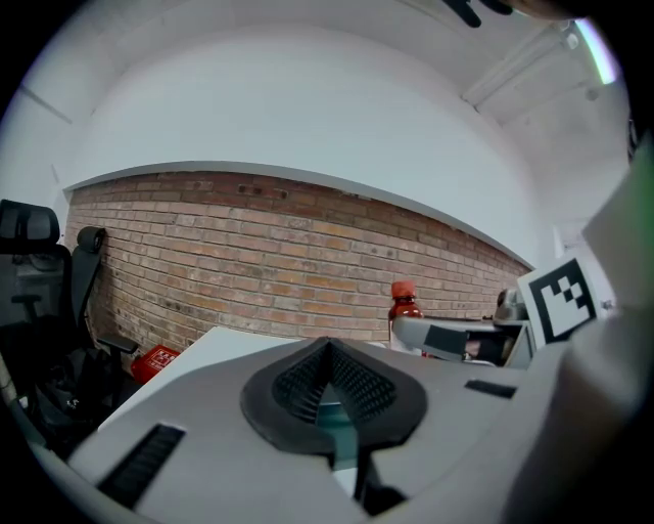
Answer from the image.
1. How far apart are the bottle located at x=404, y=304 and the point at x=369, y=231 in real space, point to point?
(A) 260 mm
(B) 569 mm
B
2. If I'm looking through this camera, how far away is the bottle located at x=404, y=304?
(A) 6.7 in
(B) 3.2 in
A
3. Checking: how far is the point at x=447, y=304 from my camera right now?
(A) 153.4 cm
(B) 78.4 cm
B
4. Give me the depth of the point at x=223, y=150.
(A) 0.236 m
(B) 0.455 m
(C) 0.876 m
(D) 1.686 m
B
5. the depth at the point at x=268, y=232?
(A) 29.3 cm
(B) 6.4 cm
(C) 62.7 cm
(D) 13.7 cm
C
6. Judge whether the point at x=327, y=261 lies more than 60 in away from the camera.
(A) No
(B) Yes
A
